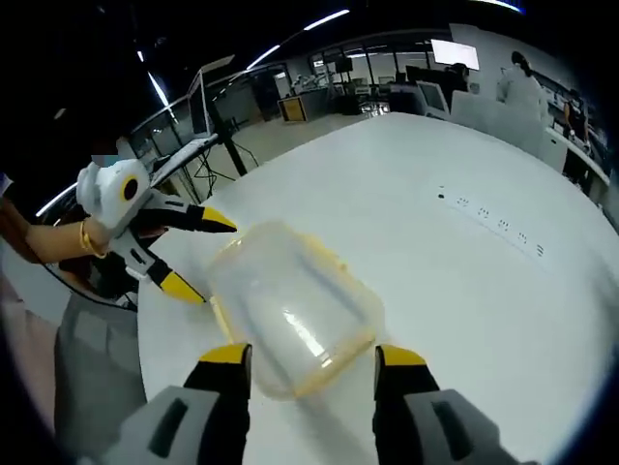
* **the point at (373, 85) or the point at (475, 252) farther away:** point at (373, 85)
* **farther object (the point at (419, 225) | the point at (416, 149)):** point at (416, 149)
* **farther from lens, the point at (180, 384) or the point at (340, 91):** point at (340, 91)
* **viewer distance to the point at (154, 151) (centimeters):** 392.7
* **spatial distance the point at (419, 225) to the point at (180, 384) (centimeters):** 40.2
